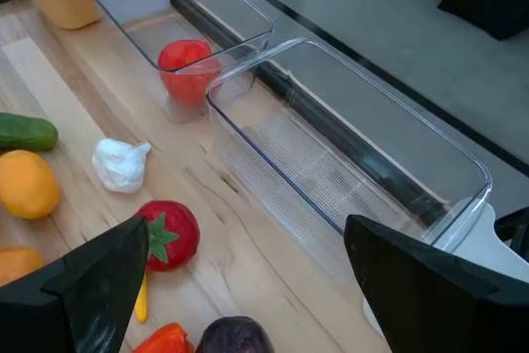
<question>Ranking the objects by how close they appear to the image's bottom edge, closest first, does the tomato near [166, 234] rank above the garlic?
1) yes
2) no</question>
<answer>1) yes</answer>
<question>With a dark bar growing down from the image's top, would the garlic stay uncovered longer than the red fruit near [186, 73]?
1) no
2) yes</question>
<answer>2) yes</answer>
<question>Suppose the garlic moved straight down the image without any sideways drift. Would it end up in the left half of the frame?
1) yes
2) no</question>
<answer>1) yes</answer>
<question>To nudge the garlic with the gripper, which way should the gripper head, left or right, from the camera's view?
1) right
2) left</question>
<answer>2) left</answer>
